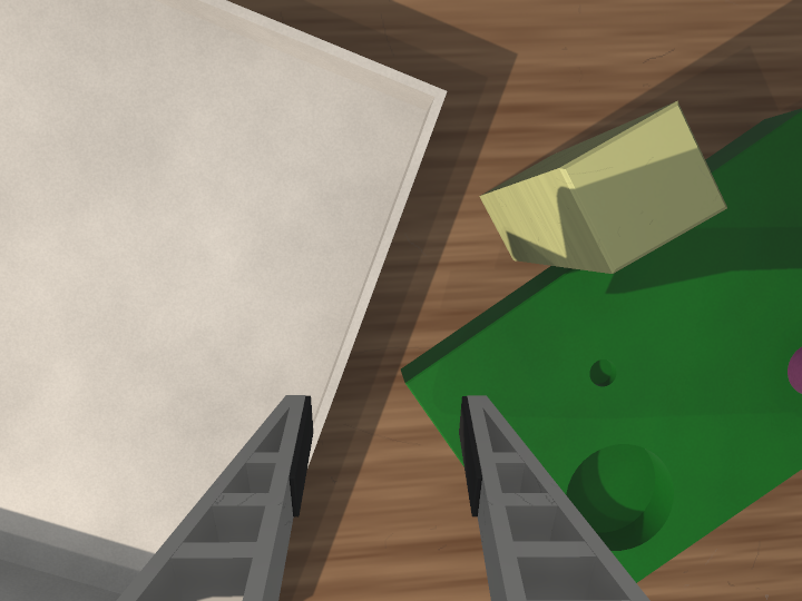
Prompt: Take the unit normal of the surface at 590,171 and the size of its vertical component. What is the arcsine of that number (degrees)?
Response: 90 deg

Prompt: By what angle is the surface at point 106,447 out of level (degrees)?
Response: 0 deg

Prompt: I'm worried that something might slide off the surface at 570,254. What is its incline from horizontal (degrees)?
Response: 90 deg

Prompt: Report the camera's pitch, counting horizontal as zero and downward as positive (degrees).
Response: 82 deg

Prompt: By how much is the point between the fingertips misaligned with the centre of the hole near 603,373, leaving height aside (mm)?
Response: 70 millimetres

